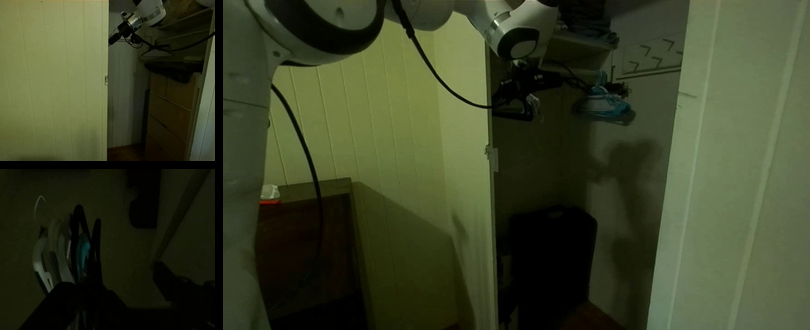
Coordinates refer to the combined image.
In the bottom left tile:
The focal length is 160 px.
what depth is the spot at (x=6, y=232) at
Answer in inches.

34.8 inches

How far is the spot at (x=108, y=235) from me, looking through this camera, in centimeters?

80.4 centimeters

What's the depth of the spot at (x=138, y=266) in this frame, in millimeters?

737 millimeters

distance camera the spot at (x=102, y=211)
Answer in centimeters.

85.4 centimeters

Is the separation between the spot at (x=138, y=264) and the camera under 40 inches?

yes

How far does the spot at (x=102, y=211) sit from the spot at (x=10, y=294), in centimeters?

61.2 centimeters

